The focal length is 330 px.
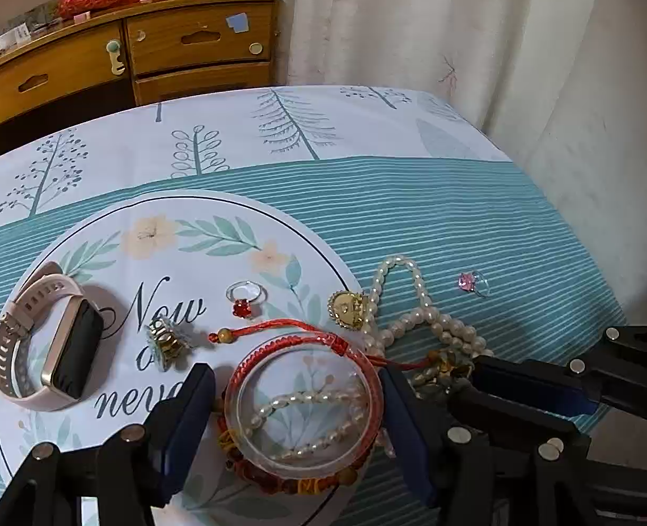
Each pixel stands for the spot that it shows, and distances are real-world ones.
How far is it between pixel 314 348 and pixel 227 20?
747 millimetres

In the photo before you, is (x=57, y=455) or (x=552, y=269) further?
(x=552, y=269)

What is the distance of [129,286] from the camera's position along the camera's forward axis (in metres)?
0.138

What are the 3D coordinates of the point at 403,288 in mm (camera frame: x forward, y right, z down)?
(163, 41, 13)

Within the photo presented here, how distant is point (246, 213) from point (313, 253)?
4.6 cm

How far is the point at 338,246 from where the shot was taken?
17.4 cm

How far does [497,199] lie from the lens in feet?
0.767

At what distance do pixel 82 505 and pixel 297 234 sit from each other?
168mm

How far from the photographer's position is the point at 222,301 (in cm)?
14.2

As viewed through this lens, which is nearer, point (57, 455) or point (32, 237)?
point (57, 455)

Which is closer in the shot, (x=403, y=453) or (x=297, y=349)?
(x=403, y=453)

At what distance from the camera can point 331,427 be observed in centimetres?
11.5

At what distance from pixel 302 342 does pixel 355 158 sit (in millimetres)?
150

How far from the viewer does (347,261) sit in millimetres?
168

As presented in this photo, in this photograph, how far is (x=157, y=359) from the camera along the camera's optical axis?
0.386ft

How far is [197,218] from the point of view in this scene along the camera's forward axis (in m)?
0.171

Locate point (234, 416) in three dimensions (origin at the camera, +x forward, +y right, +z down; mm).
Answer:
(108, -32, 57)

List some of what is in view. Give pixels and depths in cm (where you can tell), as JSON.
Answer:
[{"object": "bench", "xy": [479, 205], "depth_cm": 22.2}, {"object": "bangle", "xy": [304, 406]}]
